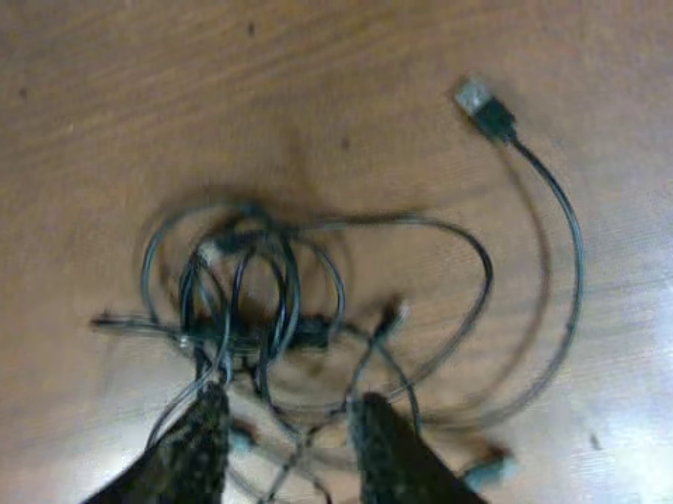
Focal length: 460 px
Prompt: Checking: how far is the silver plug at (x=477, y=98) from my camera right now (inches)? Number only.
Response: 8.9

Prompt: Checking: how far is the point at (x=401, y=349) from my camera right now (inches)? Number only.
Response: 10.1

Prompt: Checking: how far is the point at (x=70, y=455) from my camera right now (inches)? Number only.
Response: 11.2

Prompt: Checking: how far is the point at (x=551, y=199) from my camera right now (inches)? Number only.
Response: 9.2

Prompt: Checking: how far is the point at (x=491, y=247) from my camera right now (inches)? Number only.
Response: 9.5

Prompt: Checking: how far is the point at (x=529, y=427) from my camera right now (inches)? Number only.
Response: 10.2

